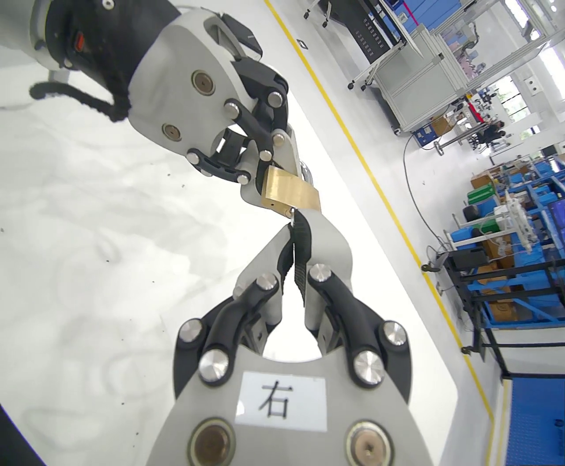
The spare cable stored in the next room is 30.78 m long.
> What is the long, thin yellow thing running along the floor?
It is a yellow line marked on the floor.
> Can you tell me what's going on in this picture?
Two robot grippers meet over a white table around a small brass-coloured object, with a cluttered workshop in the background.
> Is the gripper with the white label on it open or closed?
Nearly closed
> Please work out how wide the brass lock at pixel (290,194) is. Measure in cm.
2.8 centimetres
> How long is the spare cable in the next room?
30.78 m
> how long is the brass lock at pixel (290,194) actually, not in the image
Measure in cm.
4.4 centimetres
